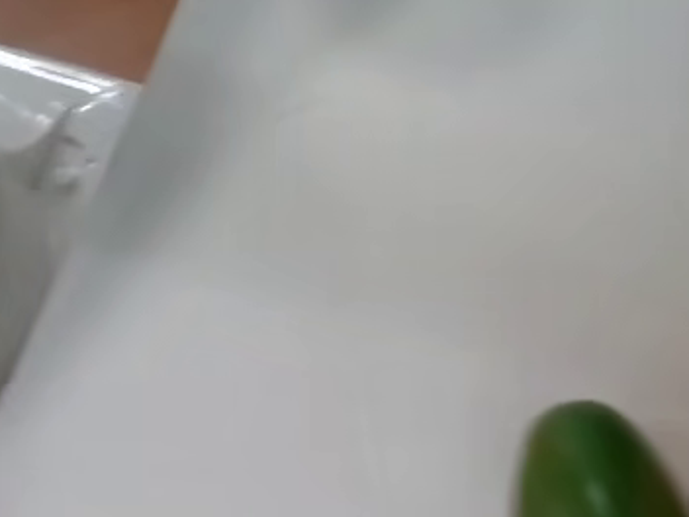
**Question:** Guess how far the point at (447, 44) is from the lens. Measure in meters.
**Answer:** The camera is 0.342 meters from the point at (447, 44).

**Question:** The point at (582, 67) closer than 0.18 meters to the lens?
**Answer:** No

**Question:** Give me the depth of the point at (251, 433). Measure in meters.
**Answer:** 0.310 meters, roughly.

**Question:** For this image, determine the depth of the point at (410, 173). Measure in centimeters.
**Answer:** 33.0 centimeters from the camera.

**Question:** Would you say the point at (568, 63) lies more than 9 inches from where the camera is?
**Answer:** Yes

